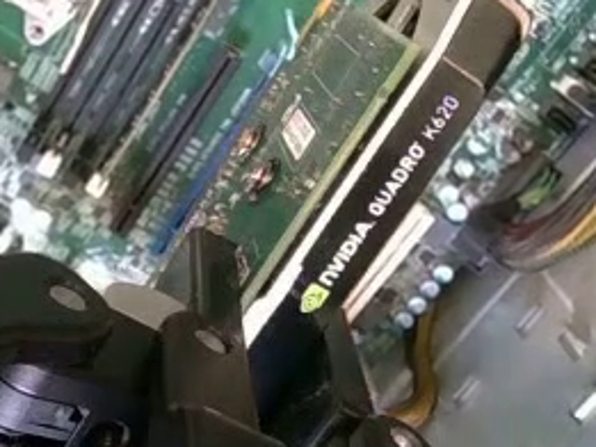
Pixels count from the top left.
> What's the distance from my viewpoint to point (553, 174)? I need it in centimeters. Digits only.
36.8
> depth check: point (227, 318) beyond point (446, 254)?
No
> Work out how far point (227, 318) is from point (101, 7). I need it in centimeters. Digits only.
25.2
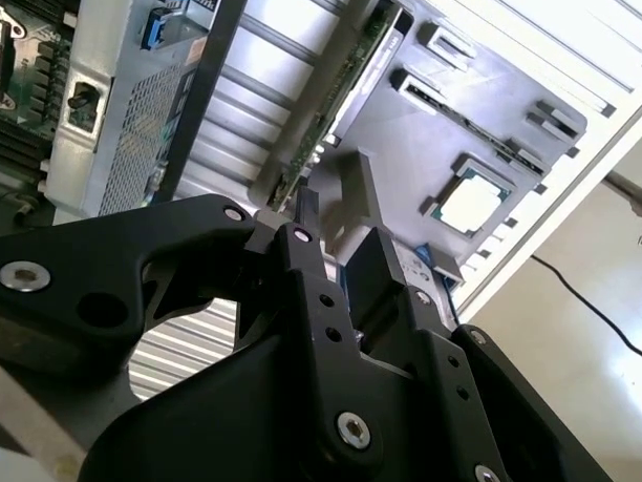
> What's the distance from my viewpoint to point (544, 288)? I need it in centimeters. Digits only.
148.3
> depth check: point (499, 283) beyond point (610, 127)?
Yes
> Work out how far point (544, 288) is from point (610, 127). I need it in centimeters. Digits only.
130.0
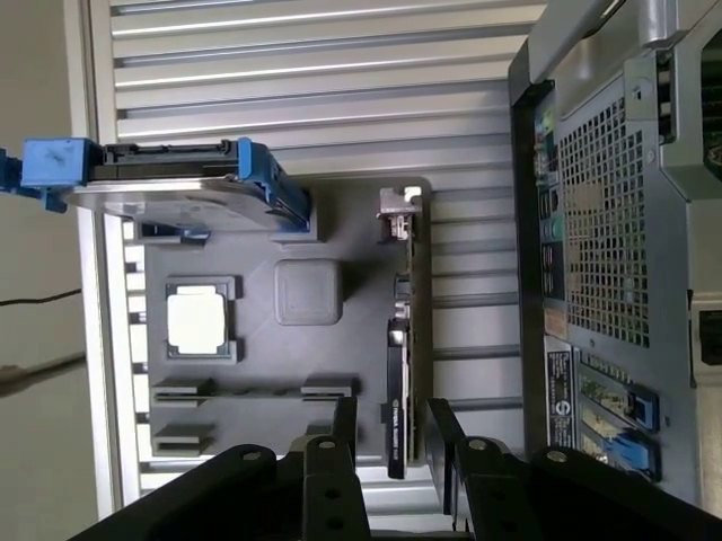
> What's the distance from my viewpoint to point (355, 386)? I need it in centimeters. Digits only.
33.1
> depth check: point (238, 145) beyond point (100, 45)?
No
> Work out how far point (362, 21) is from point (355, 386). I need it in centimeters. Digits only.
27.1
